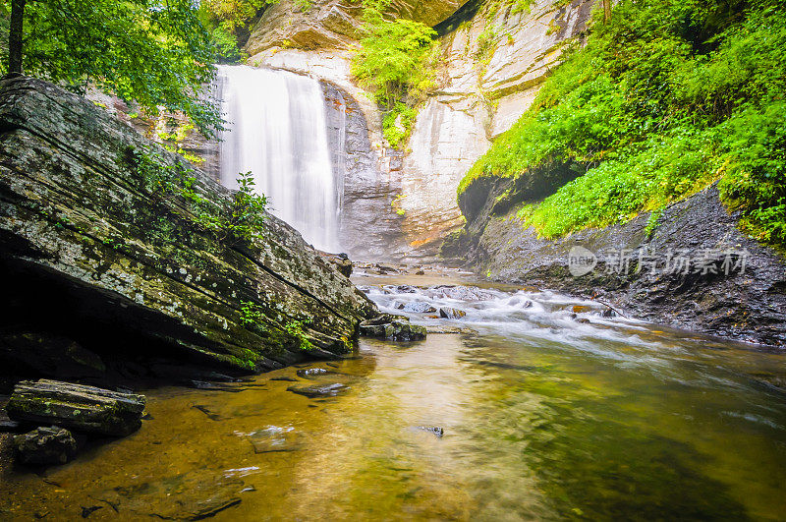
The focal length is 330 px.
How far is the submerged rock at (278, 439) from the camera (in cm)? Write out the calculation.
Edges: (249, 440), (302, 436)
Real span ≈ 34.1 cm
Span in pixels = √((302 - 249)² + (440 - 436)²) = 53 px
Depth = focal length · real span / span in pixels = 330 · 34.1 / 53 = 212.3 cm
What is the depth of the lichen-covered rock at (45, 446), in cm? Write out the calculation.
Edges: (13, 448), (77, 443)
Real span ≈ 31.7 cm
Span in pixels = √((77 - 13)² + (448 - 443)²) = 64 px
Depth = focal length · real span / span in pixels = 330 · 31.7 / 64 = 163.5 cm
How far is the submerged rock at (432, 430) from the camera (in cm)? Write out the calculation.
Edges: (416, 429), (443, 429)
Real span ≈ 19.5 cm
Span in pixels = 443 - 416 = 27 px
Depth = focal length · real span / span in pixels = 330 · 19.5 / 27 = 238.3 cm
